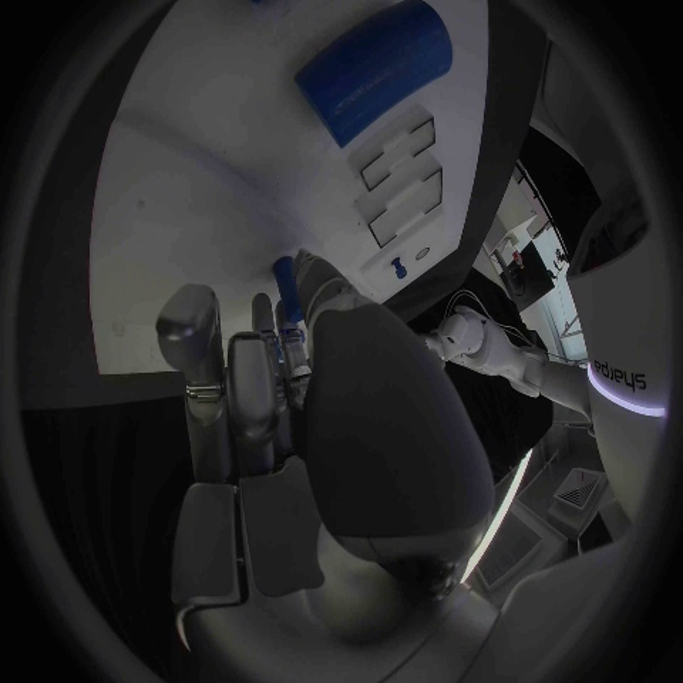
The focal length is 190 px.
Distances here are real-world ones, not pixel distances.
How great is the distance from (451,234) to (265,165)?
272mm

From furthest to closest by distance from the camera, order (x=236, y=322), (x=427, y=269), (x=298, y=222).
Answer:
(x=427, y=269), (x=236, y=322), (x=298, y=222)

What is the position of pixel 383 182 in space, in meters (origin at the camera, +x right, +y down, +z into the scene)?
(0.031, -0.084, 0.109)

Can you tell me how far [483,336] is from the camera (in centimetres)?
36.6

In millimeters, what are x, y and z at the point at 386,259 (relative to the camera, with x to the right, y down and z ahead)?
(60, -79, 219)

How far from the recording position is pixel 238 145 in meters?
0.065

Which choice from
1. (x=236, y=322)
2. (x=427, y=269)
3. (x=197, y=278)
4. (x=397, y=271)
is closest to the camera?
(x=197, y=278)

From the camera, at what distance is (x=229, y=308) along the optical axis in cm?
14.0

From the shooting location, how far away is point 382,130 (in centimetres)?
8.6

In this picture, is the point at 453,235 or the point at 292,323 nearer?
the point at 292,323

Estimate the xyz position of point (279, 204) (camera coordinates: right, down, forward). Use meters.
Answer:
(-0.035, -0.068, 0.104)

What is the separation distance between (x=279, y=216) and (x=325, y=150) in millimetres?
41

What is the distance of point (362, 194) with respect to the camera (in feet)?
0.416

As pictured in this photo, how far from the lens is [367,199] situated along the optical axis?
0.124 m

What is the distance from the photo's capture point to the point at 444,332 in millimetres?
377

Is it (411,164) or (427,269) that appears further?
(427,269)

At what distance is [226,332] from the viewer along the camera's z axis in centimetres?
17.2

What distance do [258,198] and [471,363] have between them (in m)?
0.478

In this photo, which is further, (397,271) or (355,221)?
(397,271)

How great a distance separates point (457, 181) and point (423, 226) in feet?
0.184

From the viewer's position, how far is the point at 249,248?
10.6cm

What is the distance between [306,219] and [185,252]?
0.267ft

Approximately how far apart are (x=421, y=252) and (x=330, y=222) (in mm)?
161
